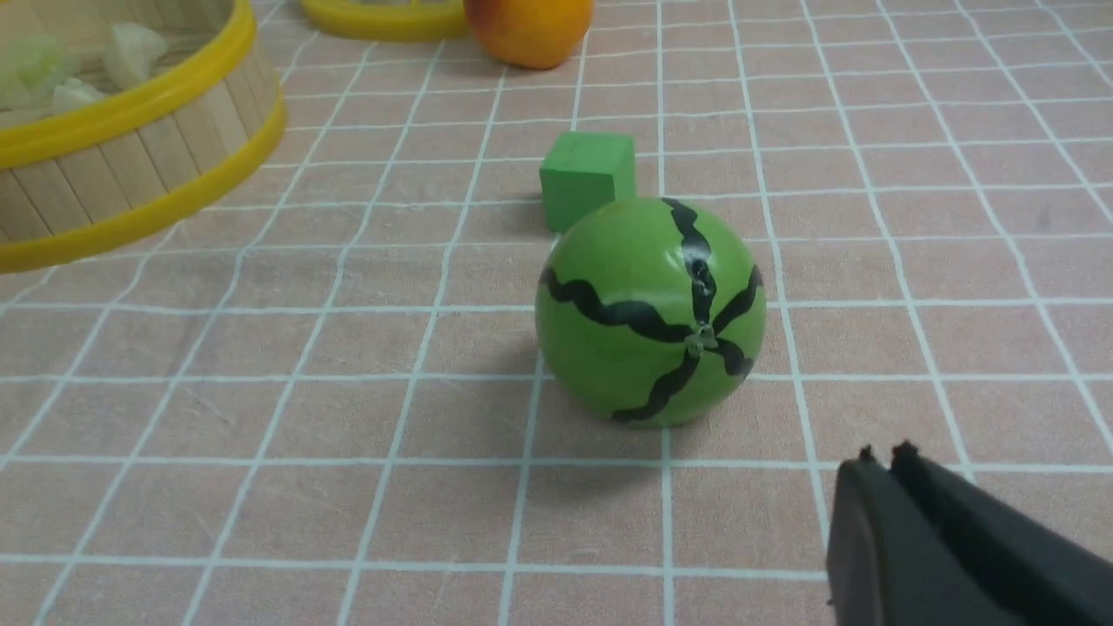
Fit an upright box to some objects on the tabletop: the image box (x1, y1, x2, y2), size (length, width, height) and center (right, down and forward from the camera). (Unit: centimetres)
- green toy watermelon: [536, 198, 766, 427], [6.8, 4.3, 7.5], [3.0, 0.9, 25.1] cm

